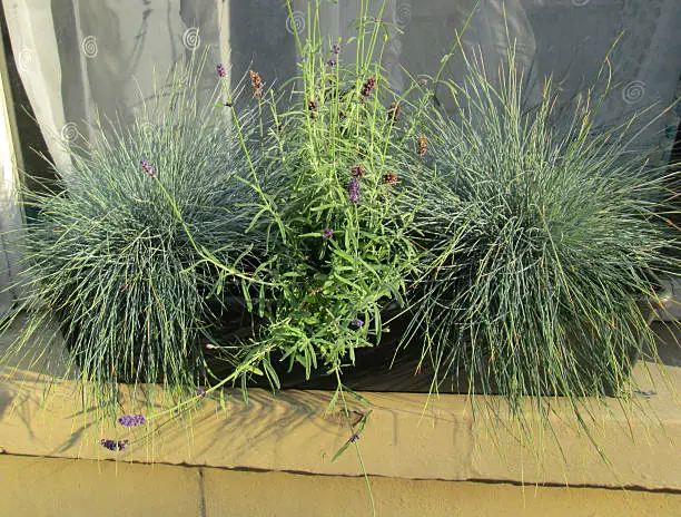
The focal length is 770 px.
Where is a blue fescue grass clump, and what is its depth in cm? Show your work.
Position in the image: (539, 242)
Endpoints: (512, 51), (552, 392)
Size in the image = √((552 − 512)² + (392 − 51)²) = 343 px
True size ≈ 35.0 cm
Distance from the camera = focal length × true size / size in the image = 770 × 35.0 / 343 = 78.6 cm
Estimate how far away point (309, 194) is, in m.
0.744
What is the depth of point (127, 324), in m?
0.779
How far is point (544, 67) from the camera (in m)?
1.050
